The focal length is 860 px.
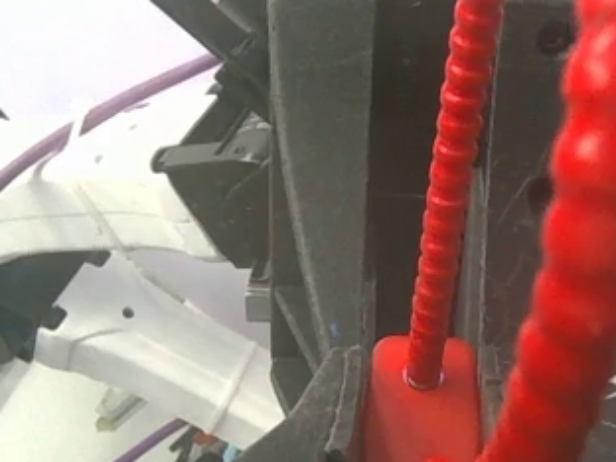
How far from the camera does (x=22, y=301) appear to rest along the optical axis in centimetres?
48.7

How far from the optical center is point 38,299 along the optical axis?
0.49m

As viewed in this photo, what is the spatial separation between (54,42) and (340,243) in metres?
0.66

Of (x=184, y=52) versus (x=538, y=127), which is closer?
(x=538, y=127)

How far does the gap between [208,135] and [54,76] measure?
0.50m

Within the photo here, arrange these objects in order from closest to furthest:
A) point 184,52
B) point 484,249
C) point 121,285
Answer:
point 484,249
point 121,285
point 184,52

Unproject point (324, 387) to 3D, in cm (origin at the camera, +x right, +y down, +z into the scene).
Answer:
(0.3, 2.3, 12.5)

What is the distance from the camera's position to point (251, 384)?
0.51 metres

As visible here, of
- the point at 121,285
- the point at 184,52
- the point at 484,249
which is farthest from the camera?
the point at 184,52

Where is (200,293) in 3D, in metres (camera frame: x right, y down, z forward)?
(-0.100, 0.061, 0.853)

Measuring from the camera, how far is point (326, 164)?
174mm

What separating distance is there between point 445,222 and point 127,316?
0.42 m

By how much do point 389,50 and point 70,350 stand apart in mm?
366

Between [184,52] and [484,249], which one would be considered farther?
[184,52]

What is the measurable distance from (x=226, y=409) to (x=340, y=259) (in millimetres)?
350

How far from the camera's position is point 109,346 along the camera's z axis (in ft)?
1.64

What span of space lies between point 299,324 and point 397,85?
58mm

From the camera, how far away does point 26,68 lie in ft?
2.59

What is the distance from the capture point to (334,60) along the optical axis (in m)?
0.17

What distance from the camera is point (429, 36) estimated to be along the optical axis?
18.4 centimetres

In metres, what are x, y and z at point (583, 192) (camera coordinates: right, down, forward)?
(0.016, -0.002, 0.047)

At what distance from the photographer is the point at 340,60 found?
0.17 metres

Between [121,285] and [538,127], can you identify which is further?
[121,285]
